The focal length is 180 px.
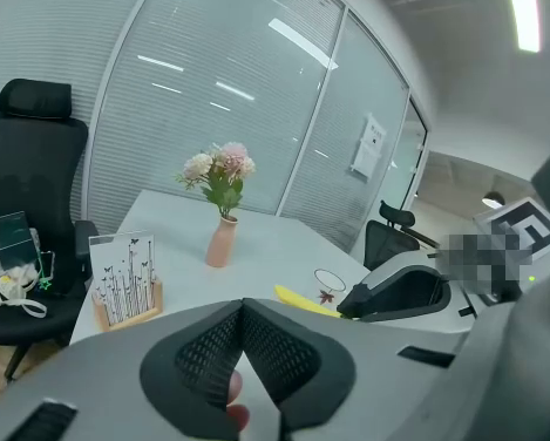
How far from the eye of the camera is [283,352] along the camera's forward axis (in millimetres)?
67

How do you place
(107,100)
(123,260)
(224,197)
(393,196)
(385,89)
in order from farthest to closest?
1. (393,196)
2. (385,89)
3. (107,100)
4. (224,197)
5. (123,260)

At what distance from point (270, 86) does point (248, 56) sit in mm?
196

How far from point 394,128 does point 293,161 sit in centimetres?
129.7

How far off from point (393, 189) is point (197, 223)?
2.16 meters

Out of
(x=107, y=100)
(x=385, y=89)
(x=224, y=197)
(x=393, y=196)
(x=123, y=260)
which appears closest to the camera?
(x=123, y=260)

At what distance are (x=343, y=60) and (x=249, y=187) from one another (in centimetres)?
112.0

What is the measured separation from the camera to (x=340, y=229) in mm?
1644

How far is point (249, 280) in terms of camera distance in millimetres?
432

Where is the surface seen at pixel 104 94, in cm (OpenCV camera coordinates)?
(-72.7, -55.9, 44.7)

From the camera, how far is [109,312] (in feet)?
0.54

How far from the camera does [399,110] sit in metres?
1.47

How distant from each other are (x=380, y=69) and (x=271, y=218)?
160.1 centimetres

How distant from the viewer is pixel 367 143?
137.0cm

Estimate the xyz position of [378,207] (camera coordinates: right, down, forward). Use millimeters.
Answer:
(1127, -135, 1835)

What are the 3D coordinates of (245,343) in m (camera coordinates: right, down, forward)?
(-0.015, 0.074, 0.094)

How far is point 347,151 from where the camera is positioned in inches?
50.85

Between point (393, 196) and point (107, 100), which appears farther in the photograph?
point (393, 196)

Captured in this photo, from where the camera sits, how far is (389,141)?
5.061 feet

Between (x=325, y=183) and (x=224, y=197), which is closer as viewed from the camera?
(x=224, y=197)

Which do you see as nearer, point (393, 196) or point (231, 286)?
point (231, 286)

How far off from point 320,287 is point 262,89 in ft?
3.14

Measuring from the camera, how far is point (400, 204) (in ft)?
7.26
